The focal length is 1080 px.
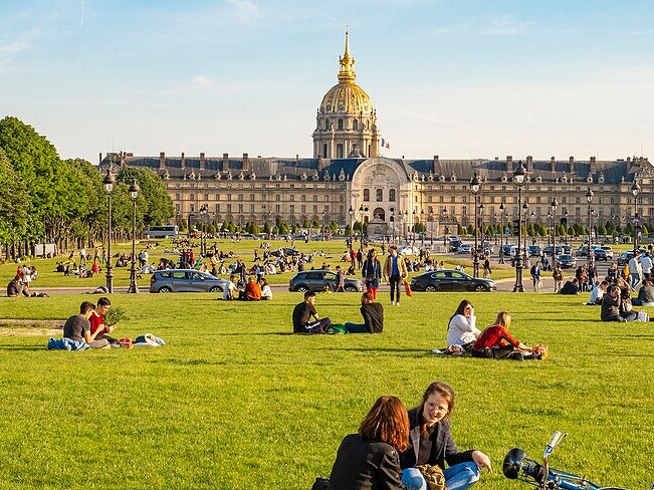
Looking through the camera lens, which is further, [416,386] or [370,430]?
[416,386]

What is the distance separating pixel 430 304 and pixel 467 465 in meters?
23.9

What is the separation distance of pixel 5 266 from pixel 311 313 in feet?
151

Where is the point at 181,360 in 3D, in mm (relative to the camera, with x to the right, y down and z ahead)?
(-2263, 1803, 16773)

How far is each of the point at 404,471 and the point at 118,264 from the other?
214 feet

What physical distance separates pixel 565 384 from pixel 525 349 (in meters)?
2.73

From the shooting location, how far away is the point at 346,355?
58.6 feet

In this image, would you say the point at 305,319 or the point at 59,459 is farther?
the point at 305,319

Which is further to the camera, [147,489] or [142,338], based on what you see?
[142,338]

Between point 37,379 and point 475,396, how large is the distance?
5768mm

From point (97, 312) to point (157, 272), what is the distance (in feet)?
82.1

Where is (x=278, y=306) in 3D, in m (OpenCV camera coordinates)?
(-1.42, 1.83, 31.91)

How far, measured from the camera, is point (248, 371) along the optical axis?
15529 millimetres

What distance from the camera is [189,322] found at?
2579 centimetres

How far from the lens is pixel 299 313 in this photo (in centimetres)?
2211

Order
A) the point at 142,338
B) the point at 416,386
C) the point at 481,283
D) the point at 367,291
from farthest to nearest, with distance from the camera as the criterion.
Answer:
the point at 481,283 → the point at 367,291 → the point at 142,338 → the point at 416,386

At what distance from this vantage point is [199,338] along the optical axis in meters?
21.0

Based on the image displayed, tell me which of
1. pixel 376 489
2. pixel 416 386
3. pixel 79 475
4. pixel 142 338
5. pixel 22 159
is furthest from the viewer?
pixel 22 159

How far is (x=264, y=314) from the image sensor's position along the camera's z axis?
28610mm

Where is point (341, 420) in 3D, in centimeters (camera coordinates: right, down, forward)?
(15, 190, 1174)

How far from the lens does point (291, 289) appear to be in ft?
143

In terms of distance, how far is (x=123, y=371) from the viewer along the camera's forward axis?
15.4 m

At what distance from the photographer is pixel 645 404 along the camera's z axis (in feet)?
42.5
